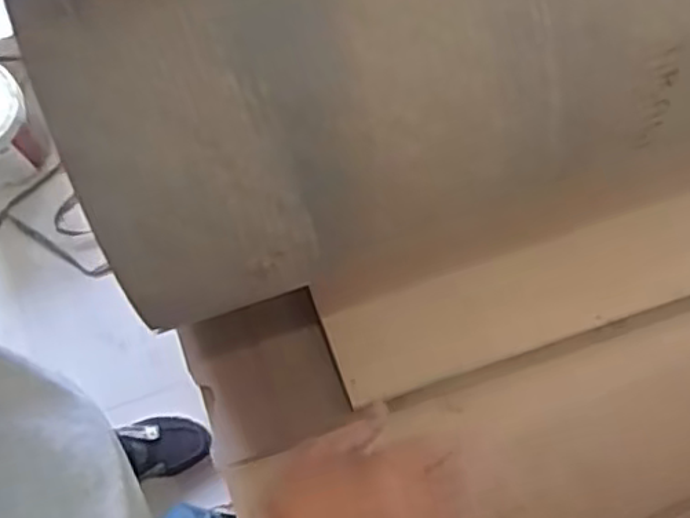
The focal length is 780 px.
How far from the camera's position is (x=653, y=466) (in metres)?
0.68

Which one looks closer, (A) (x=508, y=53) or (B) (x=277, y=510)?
(A) (x=508, y=53)

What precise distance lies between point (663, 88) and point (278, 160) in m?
0.23

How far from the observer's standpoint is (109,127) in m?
0.38

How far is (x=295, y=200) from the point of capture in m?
0.42

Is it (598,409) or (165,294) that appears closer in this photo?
(165,294)

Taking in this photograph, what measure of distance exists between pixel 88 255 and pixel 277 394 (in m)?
0.92

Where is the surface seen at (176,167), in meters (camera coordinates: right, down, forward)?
(-0.084, -0.046, 0.388)

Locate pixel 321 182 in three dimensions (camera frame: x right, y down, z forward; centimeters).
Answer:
(-1.3, -4.1, 41.8)

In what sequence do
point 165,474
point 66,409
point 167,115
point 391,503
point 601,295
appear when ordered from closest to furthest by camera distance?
point 167,115 < point 66,409 < point 391,503 < point 601,295 < point 165,474

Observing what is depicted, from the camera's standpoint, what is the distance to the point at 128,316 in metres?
1.46

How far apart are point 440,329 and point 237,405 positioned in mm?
186

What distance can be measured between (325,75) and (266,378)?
0.35 metres

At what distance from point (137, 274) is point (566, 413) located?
1.332ft

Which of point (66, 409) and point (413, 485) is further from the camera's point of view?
point (413, 485)

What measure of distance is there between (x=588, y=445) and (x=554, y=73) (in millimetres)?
364

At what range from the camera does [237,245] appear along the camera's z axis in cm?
43.1

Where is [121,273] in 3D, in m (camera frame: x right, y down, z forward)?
(-0.123, 0.008, 0.423)

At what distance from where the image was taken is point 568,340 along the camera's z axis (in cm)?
66.0

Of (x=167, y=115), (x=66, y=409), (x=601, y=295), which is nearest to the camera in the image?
(x=167, y=115)

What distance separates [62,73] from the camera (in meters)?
0.37

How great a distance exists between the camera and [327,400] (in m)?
0.67

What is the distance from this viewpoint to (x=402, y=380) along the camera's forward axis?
2.074 ft
